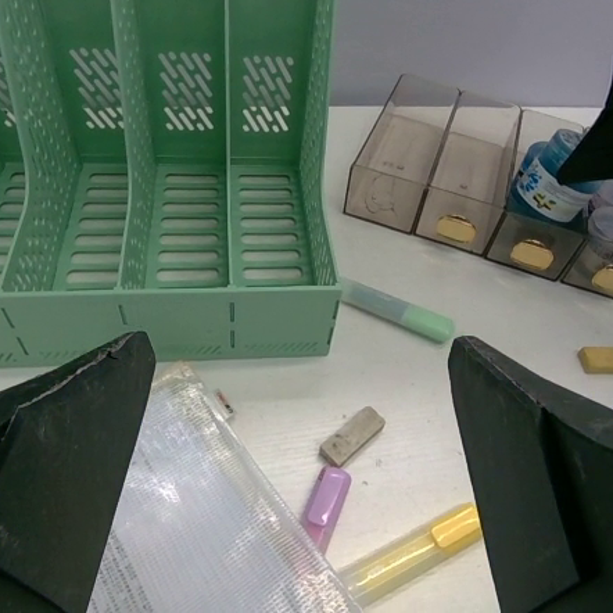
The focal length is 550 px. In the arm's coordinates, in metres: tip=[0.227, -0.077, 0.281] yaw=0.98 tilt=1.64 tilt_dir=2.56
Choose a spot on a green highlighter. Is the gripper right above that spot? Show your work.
Green highlighter: at (386, 307)
Spot straight below the gripper: (256, 592)
Error right in the picture ≈ 0.098 m
Error up in the picture ≈ 0.239 m
Picture right, in the arm's axes = (cos(yaw), sin(yaw)) = (cos(0.98), sin(0.98)) = (0.557, 0.830)
Picture up, in the arm's axes = (-sin(yaw), cos(yaw)) = (-0.830, 0.557)
Move = error right × picture right + error up × picture up = 0.098 × (0.557, 0.830) + 0.239 × (-0.830, 0.557) = (-0.144, 0.214) m
Goal = tip + move = (0.227, -0.077) + (-0.144, 0.214) = (0.083, 0.137) m
Length of the move = √((-0.144)² + 0.214²) = 0.258 m
Lined up (within 0.02 m)? 0.258 ≥ 0.02, so no
